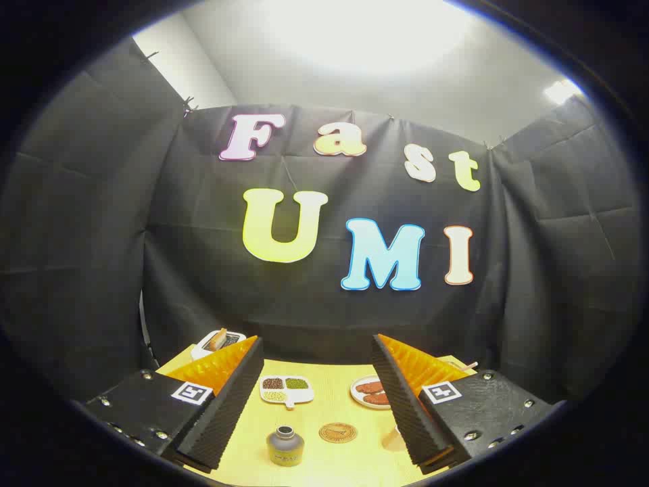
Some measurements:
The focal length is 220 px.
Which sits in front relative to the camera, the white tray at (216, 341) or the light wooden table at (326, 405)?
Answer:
The light wooden table
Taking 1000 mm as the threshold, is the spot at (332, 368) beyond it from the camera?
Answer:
No
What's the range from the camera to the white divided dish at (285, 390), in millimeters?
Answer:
442 mm
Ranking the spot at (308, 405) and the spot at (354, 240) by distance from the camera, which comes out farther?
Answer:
The spot at (354, 240)
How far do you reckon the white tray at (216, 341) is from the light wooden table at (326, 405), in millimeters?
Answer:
344 mm
